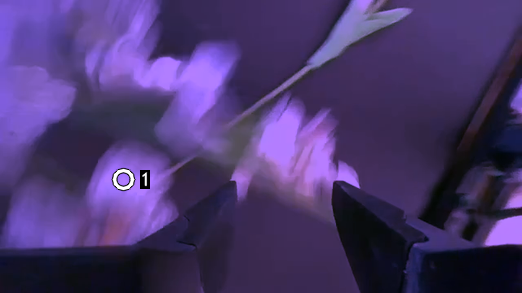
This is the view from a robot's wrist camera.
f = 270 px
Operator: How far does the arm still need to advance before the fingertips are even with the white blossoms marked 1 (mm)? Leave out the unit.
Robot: 101
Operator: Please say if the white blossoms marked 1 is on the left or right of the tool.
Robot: left
